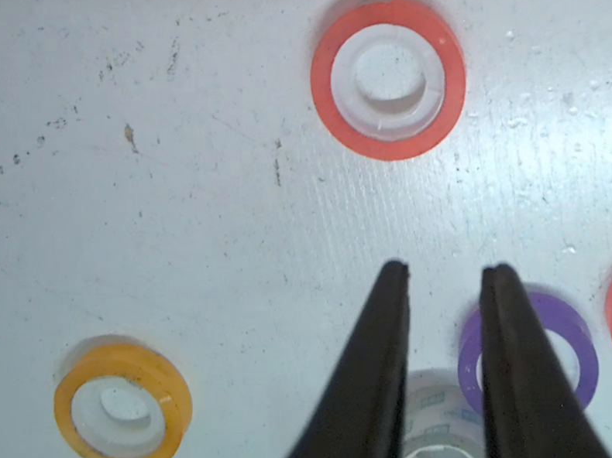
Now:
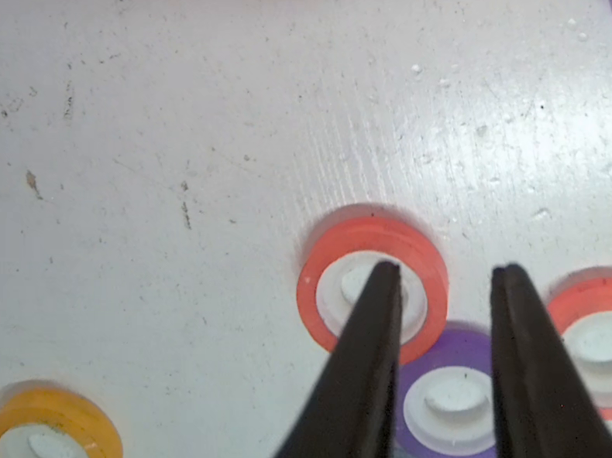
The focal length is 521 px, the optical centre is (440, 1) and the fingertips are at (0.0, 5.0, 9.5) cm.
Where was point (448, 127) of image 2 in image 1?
[537, 93]
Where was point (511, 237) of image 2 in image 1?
[589, 203]
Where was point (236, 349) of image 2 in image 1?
[313, 308]
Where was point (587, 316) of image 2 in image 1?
out of view
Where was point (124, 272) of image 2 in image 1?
[211, 228]
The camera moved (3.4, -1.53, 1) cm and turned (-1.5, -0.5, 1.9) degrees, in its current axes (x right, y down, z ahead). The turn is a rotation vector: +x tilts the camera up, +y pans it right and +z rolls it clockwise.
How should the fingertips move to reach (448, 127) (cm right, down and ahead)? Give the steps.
Match in image 1: (537, 93)
Lens distortion: small
Corrected for the turn = (537, 93) rotated by (1.5, 0.5, -1.9) degrees = (544, 76)
Parallax in x = 544 - 448 = 96 px
Pixels from centre = 544 - 440 = 104 px
Depth = (focal length · move right - pixels from centre · move ahead) / parallax = (521 · 3.4 - 104 · 1) / 96 = (1771.4 - 104) / 96 = 1667.4 / 96 = 17.4 cm
Right of the camera ≈ 0.3 cm
Down from the camera ≈ 3.9 cm
Offset = (right, down, depth) - fingertips = (0.3, 3.9, 17.4) - (0.0, 5.0, 9.5) = (0.3, -1.1, 7.9) cm
Between the fingers? no
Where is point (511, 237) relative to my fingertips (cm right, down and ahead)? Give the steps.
Match in image 1: (589, 203)
Lens distortion: small
Corrected for the turn = (589, 203) rotated by (1.5, 0.5, -1.9) degrees = (599, 183)
Parallax in x = 599 - 511 = 88 px
Pixels from centre = 599 - 440 = 159 px
Depth = (focal length · move right - pixels from centre · move ahead) / parallax = (521 · 3.4 - 159 · 1) / 88 = (1771.4 - 159) / 88 = 1612.4 / 88 = 18.3 cm
Right of the camera ≈ 2.5 cm
Down from the camera ≈ 7.8 cm
Offset = (right, down, depth) - fingertips = (2.5, 7.8, 18.3) - (0.0, 5.0, 9.5) = (2.5, 2.8, 8.8) cm
Between the fingers? no
